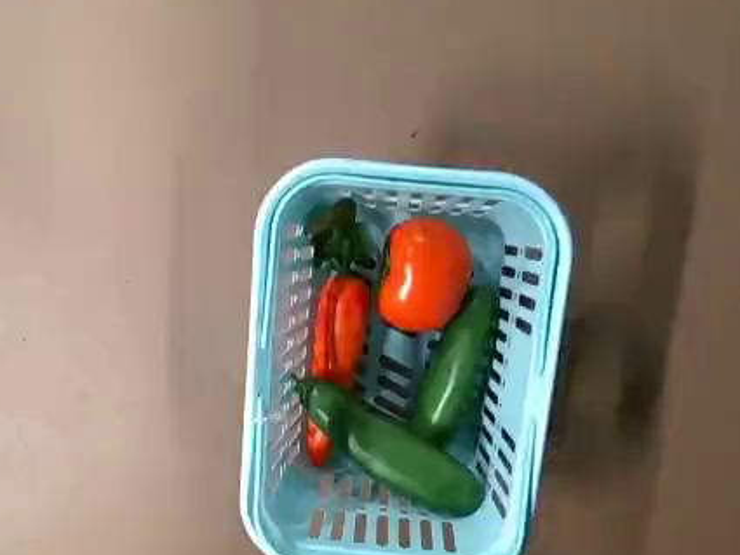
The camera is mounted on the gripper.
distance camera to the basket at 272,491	49.6 centimetres
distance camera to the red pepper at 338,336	54.7 centimetres
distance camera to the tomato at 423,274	49.4 centimetres
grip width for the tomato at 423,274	6.7 centimetres
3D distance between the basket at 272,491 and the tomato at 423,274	19.4 centimetres
